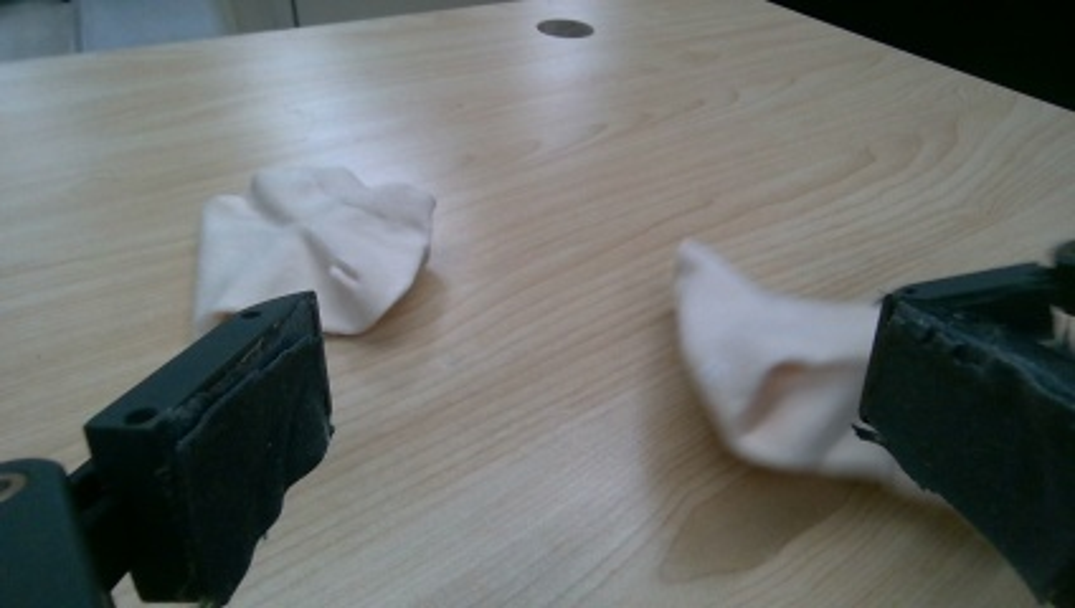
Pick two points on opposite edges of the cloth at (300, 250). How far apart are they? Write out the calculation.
Real size ≈ 8.9 cm
Edges: (201, 250), (427, 250)
Size in pixels = 427 − 201 = 226 px
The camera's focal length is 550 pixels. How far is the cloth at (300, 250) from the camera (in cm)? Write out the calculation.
Distance from the camera = focal length × real size ÷ size in pixels = 550 × 8.9 ÷ 226 = 21.7 cm
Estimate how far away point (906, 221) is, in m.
0.283
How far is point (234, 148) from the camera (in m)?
0.294
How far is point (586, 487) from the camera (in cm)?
16.5
